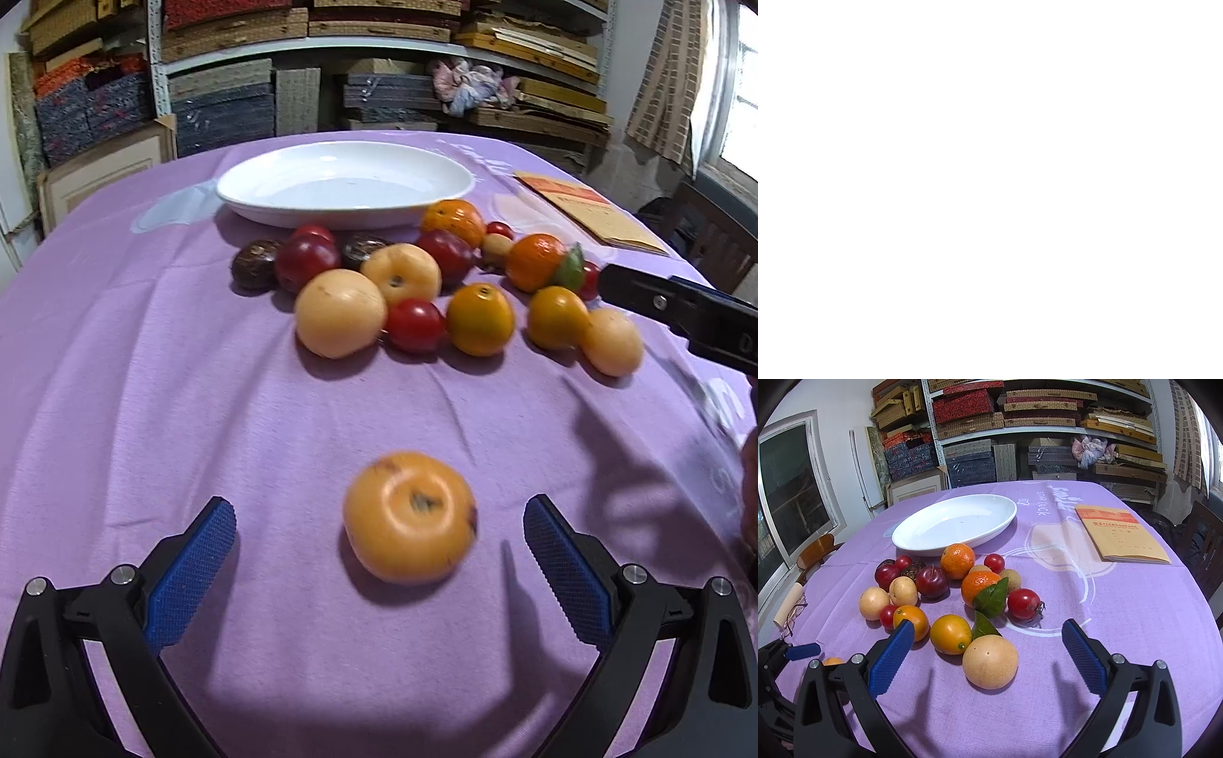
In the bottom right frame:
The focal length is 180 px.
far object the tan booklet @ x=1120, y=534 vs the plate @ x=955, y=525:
plate
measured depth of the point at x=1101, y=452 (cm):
89
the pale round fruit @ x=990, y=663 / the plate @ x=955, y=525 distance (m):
0.31
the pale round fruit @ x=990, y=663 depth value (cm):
12
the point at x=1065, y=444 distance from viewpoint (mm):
1069
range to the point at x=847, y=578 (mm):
299
